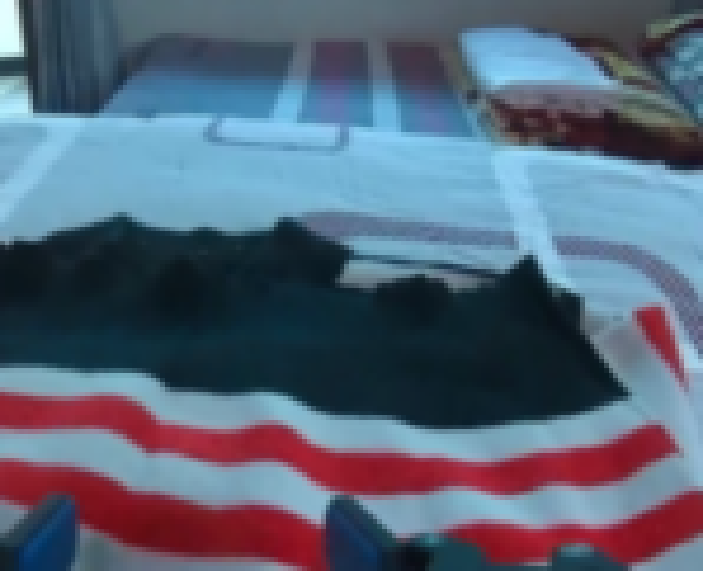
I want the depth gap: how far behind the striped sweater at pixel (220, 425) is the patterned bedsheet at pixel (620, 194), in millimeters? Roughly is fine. 260mm
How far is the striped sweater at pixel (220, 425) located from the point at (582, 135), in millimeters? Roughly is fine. 1180mm
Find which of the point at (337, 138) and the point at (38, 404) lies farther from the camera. The point at (337, 138)
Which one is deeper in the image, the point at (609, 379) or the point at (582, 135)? The point at (582, 135)
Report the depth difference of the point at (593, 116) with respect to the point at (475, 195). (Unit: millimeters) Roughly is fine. 775mm
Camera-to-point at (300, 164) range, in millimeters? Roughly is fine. 454mm
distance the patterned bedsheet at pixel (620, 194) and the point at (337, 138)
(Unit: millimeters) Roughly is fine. 221mm
